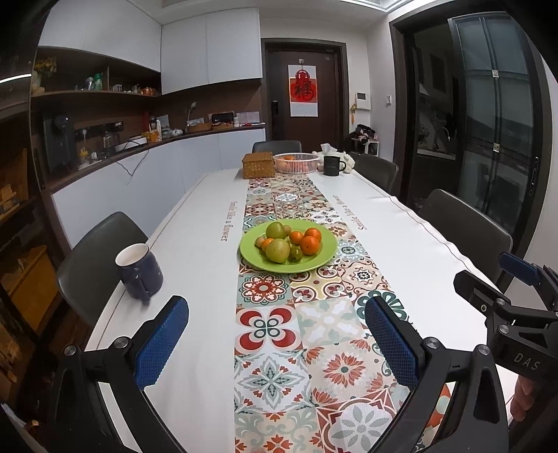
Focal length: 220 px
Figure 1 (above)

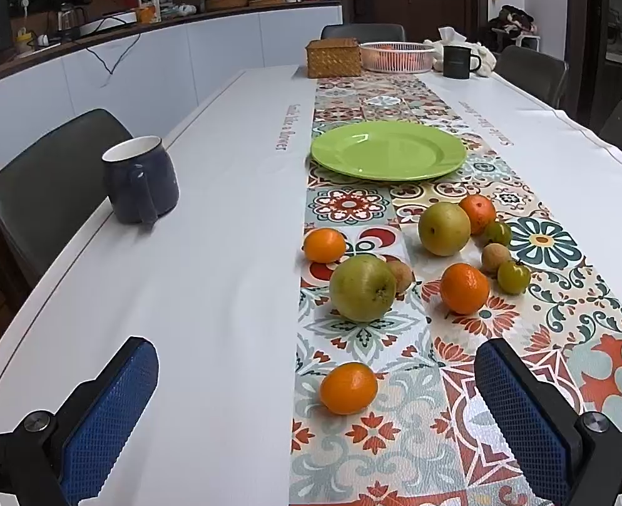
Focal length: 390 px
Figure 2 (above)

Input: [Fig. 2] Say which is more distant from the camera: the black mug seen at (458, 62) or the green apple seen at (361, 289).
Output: black mug
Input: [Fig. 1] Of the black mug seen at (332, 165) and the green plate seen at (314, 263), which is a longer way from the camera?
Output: black mug
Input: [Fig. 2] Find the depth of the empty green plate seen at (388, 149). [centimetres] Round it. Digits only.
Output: 55
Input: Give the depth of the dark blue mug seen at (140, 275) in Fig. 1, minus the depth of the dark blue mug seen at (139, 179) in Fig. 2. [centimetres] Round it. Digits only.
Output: -5
